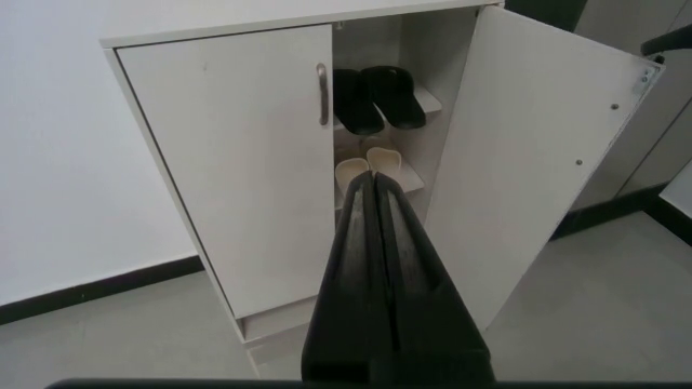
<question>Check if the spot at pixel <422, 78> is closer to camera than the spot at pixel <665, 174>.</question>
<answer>yes</answer>
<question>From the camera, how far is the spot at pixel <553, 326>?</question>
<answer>1023 millimeters</answer>
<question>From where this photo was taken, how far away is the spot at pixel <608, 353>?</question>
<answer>974 millimeters</answer>
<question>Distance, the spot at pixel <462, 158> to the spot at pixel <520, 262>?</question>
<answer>206 millimeters</answer>
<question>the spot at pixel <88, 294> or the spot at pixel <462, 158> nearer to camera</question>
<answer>the spot at pixel <462, 158></answer>
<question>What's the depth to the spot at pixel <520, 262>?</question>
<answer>597 millimeters</answer>
